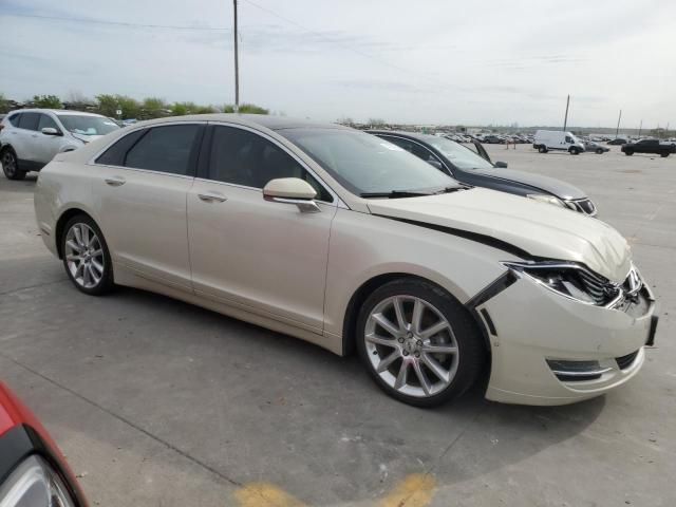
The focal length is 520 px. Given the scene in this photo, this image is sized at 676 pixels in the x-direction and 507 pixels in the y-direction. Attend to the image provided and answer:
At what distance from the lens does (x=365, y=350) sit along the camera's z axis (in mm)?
3158

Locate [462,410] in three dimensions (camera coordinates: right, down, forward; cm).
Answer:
(72, 91, 303)

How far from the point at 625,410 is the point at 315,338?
190cm

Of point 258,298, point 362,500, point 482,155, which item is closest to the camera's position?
point 362,500

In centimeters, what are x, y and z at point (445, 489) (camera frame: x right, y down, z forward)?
(49, 107, 238)

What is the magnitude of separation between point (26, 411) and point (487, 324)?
205 centimetres

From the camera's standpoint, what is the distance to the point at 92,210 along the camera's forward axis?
4.41m

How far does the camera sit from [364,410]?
2992mm

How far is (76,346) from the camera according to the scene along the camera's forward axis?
366 cm

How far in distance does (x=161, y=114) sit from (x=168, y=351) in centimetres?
4776

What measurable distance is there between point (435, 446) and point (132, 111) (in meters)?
54.0

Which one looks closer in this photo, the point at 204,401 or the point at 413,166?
the point at 204,401

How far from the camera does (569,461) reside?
261 cm

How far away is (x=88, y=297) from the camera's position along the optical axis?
4.63 meters

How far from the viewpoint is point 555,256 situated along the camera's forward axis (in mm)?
2691

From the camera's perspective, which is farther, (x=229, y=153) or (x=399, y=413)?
(x=229, y=153)

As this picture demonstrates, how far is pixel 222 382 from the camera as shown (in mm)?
3256

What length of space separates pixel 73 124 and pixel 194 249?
32.0ft

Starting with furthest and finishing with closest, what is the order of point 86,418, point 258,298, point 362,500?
point 258,298
point 86,418
point 362,500

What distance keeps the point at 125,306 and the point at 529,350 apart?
3.30 metres

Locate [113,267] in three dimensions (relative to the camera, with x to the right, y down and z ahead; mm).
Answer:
(-1890, 120, 4410)

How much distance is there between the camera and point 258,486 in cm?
236

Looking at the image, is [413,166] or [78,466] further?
[413,166]
